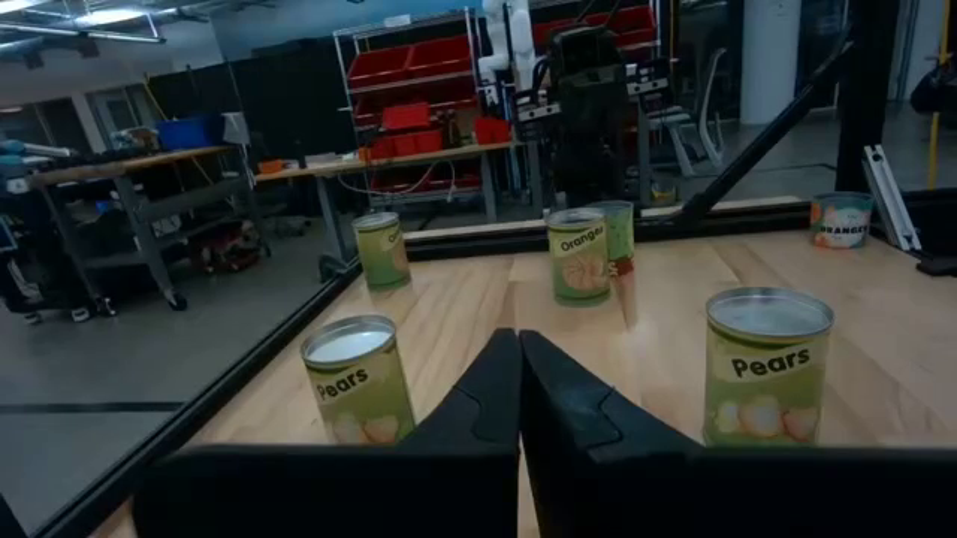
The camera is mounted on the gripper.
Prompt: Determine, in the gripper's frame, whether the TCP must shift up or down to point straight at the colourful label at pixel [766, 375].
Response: The gripper should go down.

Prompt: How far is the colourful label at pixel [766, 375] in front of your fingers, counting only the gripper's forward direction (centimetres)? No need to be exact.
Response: 14 centimetres along the approach axis.

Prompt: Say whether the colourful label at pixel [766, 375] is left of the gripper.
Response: no

